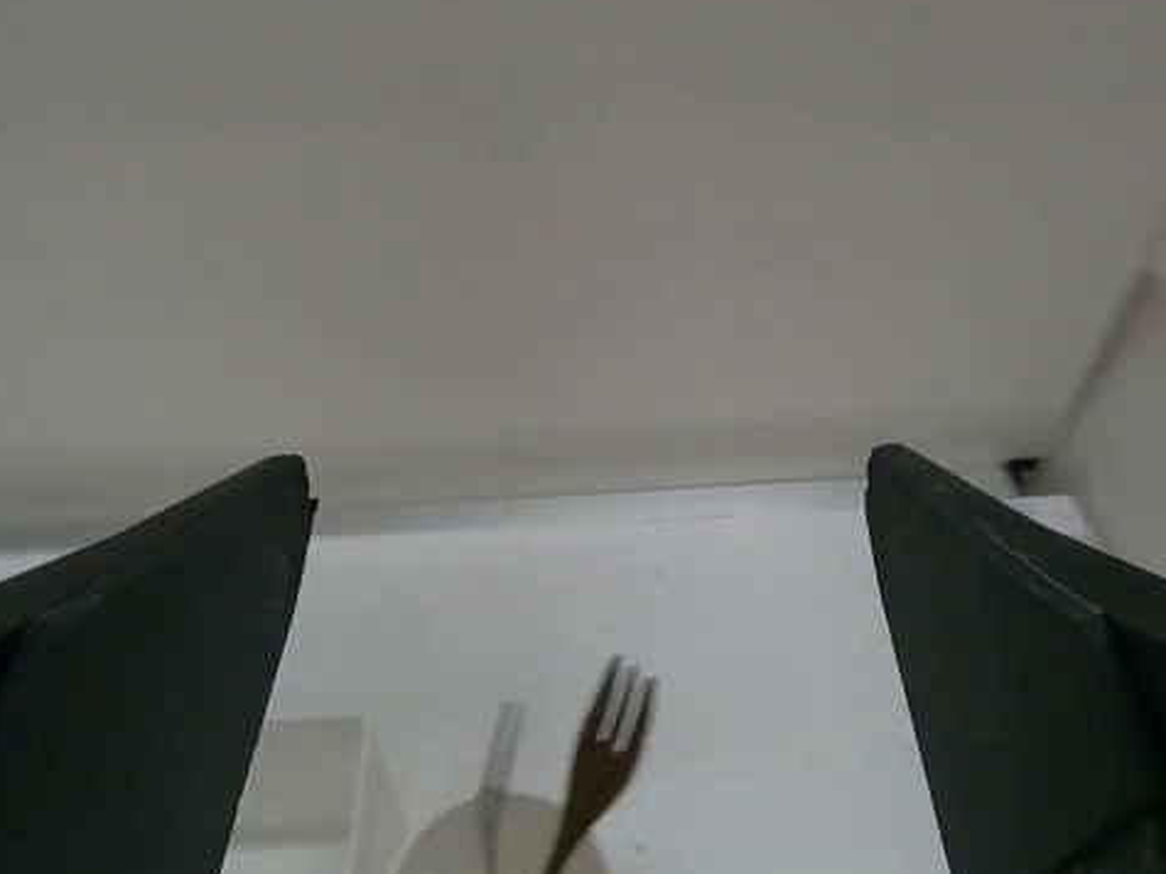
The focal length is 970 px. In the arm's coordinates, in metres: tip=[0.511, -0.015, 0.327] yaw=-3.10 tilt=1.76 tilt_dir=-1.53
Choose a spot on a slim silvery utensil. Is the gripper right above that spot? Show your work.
Slim silvery utensil: pixel (497, 762)
Where the gripper would land: below the image
Offset right in the image ≈ -0.044 m
Offset up in the image ≈ 0.106 m
Image right, in the arm's axes = (cos(yaw), sin(yaw)) = (cos(-3.10), sin(-3.10)) = (-0.999, -0.042)
Image up, in the arm's axes = (-sin(yaw), cos(yaw)) = (0.042, -0.999)
Move = offset right · image right + offset up · image up = -0.044 · (-0.999, -0.042) + 0.106 · (0.042, -0.999) = (0.048, -0.104) m
New position = tip + move = (0.511, -0.015) + (0.048, -0.104) = (0.559, -0.119) m
Length of the move = √(0.048² + (-0.104)²) = 0.115 m
Lined up (within 0.02 m)? 0.115 ≥ 0.02, so no
